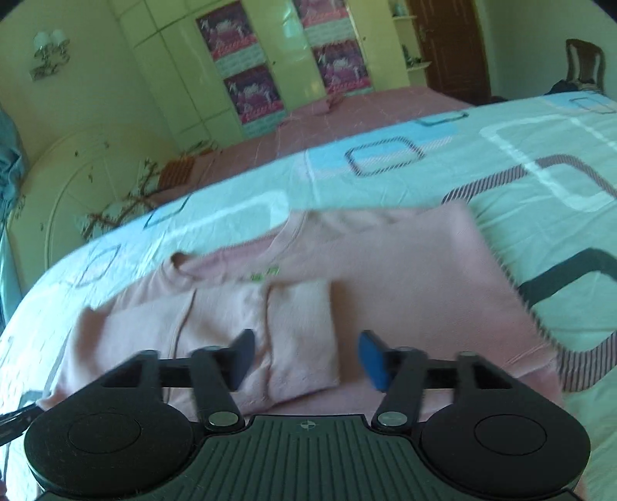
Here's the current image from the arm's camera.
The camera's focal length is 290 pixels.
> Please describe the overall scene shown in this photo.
The photo shows a room with a bed covered in a pale patterned sheet, on which a partly folded pink garment lies. A black gripper is visible along the lower edge. In the background are posters on a panelled surface, a wall lamp and a brown door.
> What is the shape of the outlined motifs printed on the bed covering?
The outlined motifs are rectangles with rounded corners.
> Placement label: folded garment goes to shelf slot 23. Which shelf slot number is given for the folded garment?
The folded garment is assigned to shelf slot 23.
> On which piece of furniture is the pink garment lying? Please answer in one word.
Bed
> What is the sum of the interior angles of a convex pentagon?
The interior angles of a convex pentagon sum to 540 degrees.
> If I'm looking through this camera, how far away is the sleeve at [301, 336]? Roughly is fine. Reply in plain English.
The photo places the sleeve at [301, 336] at a depth of 205 mm.
